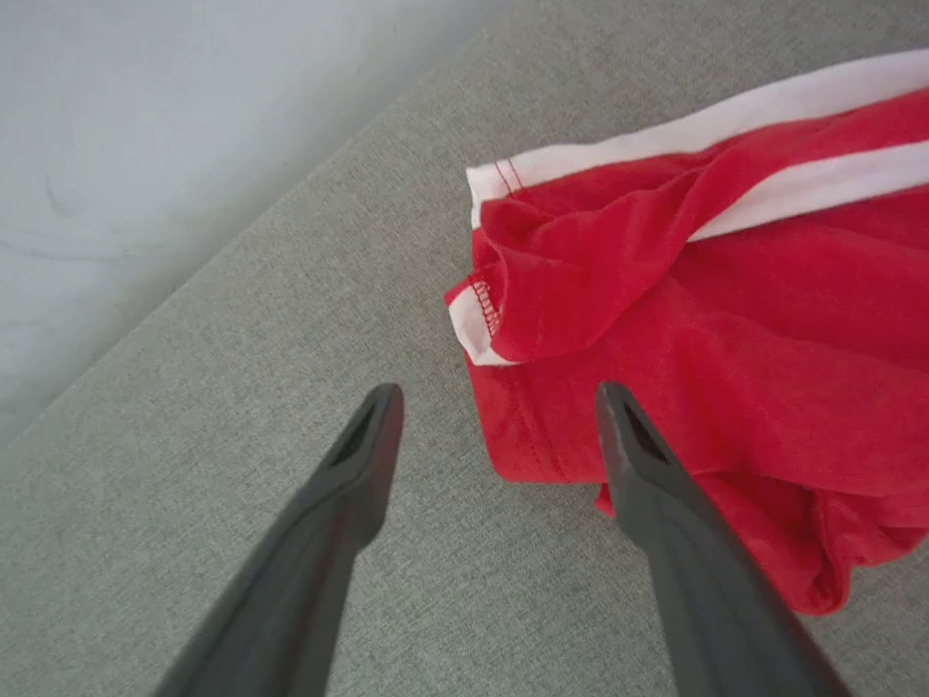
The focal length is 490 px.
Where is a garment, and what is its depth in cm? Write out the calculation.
Position in the image: (829, 330)
Edge pixels: (775, 83), (906, 554)
Span in the image = sqrt((906 - 775)^2 + (554 - 83)^2) = 489 px
Real span: about 15.8 cm
Depth = focal length * real span / span in the image = 490 * 15.8 / 489 = 15.8 cm
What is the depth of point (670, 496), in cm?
7.2
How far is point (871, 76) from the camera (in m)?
0.17
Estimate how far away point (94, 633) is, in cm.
19.8
